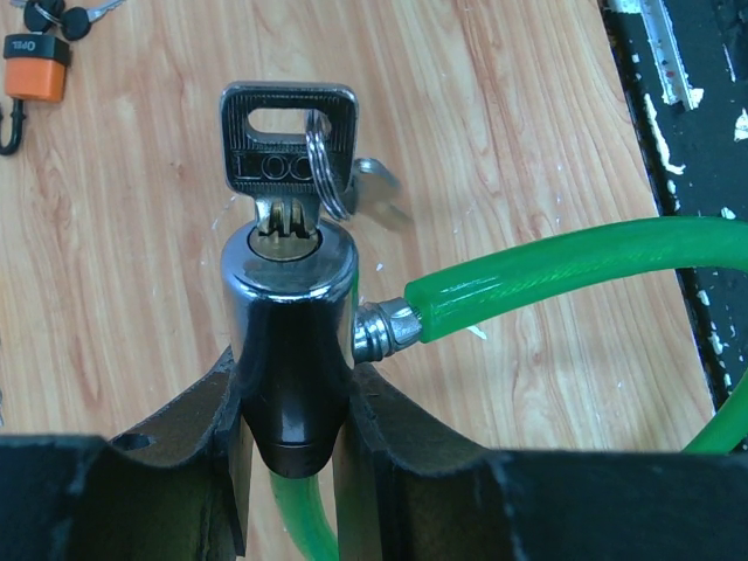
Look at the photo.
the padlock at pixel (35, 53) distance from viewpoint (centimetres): 35
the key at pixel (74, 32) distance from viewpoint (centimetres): 36
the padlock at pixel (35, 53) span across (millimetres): 42
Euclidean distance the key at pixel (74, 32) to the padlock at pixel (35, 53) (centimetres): 3
